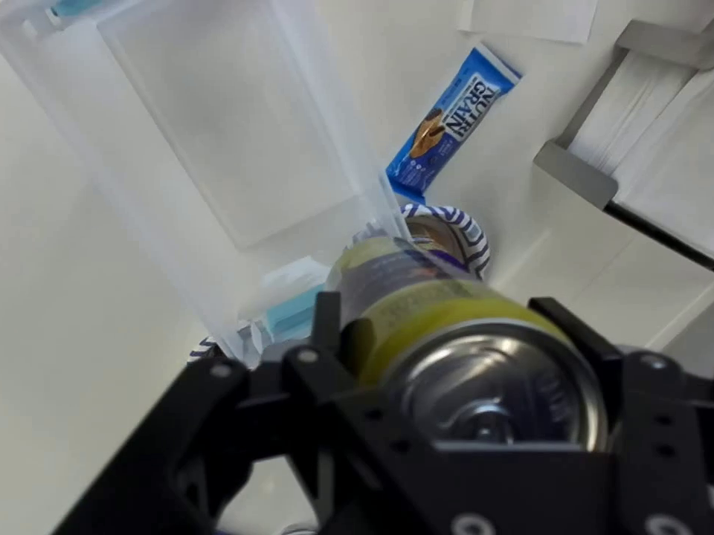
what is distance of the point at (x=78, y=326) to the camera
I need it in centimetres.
Depth: 50.5 centimetres.
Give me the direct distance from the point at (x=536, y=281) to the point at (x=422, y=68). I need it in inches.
About 10.5 inches apart.
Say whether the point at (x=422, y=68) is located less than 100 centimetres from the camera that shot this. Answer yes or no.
yes
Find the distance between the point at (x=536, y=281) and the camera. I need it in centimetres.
Roughly 59.1 centimetres.
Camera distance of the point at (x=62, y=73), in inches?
It's roughly 11.9 inches from the lens.
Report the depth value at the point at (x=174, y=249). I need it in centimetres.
Roughly 48.5 centimetres from the viewpoint.
